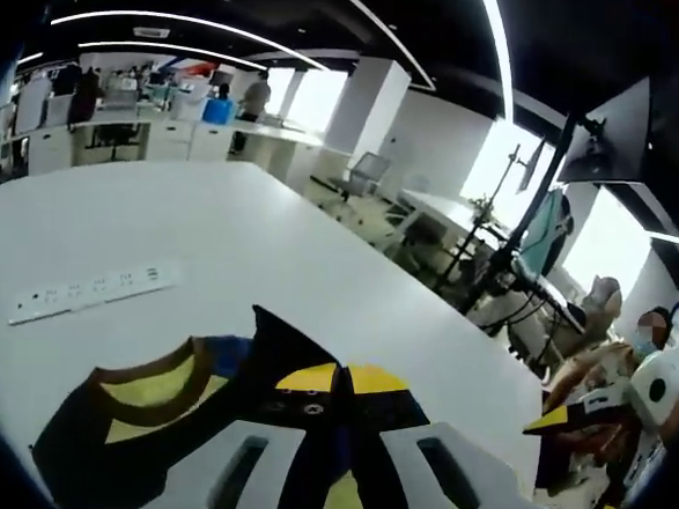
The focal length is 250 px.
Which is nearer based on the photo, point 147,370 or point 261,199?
point 147,370

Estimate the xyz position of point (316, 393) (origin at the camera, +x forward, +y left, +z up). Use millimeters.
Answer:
(79, 8, -51)

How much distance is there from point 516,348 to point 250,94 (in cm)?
532.7

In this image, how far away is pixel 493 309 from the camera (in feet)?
4.83

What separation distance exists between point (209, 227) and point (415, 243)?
224.1 cm

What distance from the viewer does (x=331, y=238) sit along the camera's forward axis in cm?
56.2

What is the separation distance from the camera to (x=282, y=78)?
5531mm

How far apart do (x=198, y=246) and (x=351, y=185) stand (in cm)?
280.1

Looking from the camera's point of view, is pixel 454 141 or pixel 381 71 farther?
pixel 454 141

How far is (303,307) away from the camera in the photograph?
1.095ft

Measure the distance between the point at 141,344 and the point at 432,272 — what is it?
9.051 ft

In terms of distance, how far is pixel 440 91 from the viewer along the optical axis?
3876 millimetres

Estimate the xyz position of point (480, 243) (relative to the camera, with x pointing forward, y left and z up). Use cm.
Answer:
(152.6, -99.3, 8.3)

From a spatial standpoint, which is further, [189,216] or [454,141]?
[454,141]

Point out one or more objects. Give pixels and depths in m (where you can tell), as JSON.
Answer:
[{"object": "white power strip", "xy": [85, 290]}, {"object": "dark sleeve", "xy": [282, 345]}, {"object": "brown-edged collar", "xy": [149, 385], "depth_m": 0.147}]

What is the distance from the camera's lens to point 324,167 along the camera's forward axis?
3402 mm

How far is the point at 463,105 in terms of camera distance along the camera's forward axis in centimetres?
369.0

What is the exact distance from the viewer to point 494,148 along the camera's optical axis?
3553 millimetres
